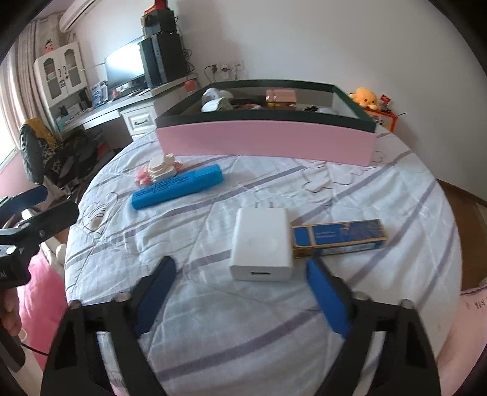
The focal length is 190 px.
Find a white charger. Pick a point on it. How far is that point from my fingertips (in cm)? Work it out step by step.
Where the fingertips would meet: at (241, 260), depth ~ 12.9 cm
White charger: at (261, 245), depth ~ 11.6 cm
Forward = object depth - fingertip depth = 11.6 - 12.9 = -1.3 cm
Right of the fingertips ~ 1.2 cm
Down from the fingertips ~ -1.4 cm
Straight-line distance = sqrt(forward**2 + right**2 + down**2) = sqrt((-1.3)**2 + 1.2**2 + (-1.4)**2) = 2.3 cm
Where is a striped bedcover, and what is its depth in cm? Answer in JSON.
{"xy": [222, 336], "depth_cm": 9.5}
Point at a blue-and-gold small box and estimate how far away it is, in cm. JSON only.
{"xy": [335, 238], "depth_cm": 11.9}
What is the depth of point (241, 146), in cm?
21.8
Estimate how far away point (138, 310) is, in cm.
6.1
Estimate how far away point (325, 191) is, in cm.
16.8
